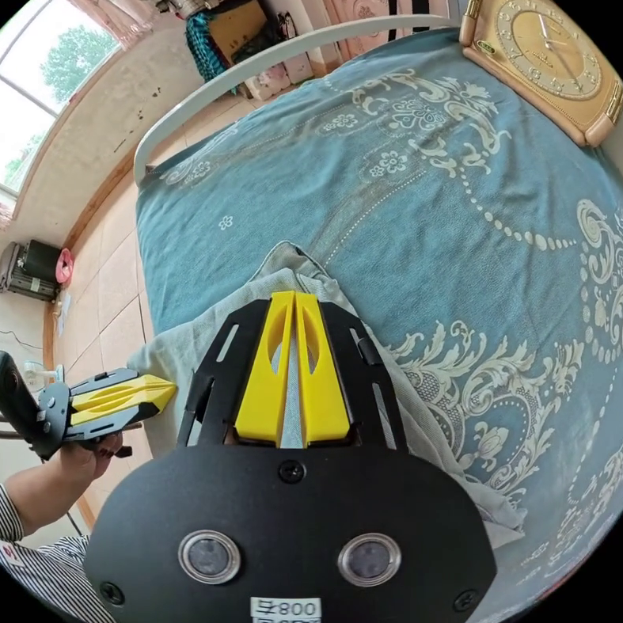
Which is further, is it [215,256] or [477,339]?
[215,256]

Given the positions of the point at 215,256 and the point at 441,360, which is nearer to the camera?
the point at 441,360

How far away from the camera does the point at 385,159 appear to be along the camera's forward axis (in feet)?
0.845

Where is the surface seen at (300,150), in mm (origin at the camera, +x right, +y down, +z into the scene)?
(-13, -255, 294)

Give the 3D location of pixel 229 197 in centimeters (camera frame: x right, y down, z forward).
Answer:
(-13.0, -18.4, 31.2)

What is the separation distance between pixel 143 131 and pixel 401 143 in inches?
114.88

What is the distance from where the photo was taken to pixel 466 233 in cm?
21.8

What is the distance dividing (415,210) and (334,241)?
10.9 centimetres

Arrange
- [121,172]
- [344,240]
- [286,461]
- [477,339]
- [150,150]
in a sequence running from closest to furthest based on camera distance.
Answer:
1. [286,461]
2. [477,339]
3. [344,240]
4. [150,150]
5. [121,172]

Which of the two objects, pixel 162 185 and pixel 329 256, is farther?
pixel 162 185

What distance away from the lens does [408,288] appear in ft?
0.752

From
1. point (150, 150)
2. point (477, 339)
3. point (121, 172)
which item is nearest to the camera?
point (477, 339)

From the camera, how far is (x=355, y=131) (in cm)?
27.6

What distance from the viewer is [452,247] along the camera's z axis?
221mm

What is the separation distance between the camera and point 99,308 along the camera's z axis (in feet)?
4.489

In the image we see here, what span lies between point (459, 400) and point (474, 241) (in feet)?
0.589

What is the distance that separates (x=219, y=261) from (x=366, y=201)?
21.7 centimetres

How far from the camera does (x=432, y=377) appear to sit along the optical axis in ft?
0.685

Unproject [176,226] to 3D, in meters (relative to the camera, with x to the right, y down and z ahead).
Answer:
(-0.242, -0.154, 0.334)

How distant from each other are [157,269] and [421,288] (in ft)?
1.337

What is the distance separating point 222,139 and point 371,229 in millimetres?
375

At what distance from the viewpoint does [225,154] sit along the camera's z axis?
33.8cm

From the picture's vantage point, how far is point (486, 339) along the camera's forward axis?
198 mm
